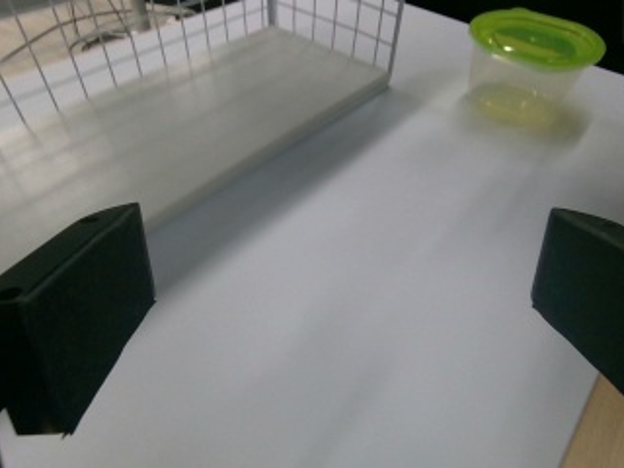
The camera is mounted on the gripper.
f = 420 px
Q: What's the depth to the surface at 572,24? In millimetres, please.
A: approximately 355 mm
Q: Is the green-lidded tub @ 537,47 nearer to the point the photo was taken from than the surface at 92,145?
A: no
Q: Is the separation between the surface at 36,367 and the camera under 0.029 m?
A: no
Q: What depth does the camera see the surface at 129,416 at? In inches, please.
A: approximately 7.4 in
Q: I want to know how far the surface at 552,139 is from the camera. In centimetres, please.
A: approximately 35.3 cm
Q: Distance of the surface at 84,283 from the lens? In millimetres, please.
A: approximately 71 mm
